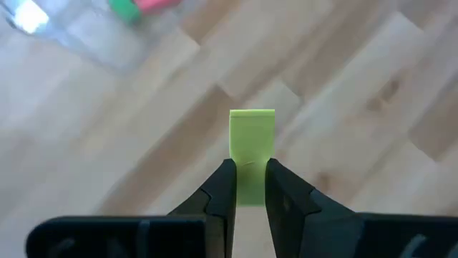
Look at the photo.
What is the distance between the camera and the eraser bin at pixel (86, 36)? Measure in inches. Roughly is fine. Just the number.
11
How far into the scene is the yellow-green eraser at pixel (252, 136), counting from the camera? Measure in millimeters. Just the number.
100
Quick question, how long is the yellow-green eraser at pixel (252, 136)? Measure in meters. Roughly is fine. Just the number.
0.04
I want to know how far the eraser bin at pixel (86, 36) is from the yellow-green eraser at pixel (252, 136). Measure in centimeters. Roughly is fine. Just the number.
27
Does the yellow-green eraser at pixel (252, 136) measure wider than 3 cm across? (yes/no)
no
